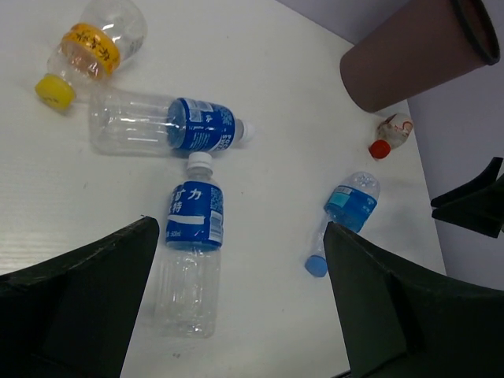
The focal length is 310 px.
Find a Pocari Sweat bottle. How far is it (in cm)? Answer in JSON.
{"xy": [186, 305], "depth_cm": 36.3}
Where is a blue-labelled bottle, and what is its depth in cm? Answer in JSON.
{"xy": [130, 124], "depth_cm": 37.5}
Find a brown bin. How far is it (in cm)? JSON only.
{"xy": [435, 41], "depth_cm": 53.8}
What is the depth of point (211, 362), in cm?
36.4
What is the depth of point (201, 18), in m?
0.488
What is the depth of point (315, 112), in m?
0.603
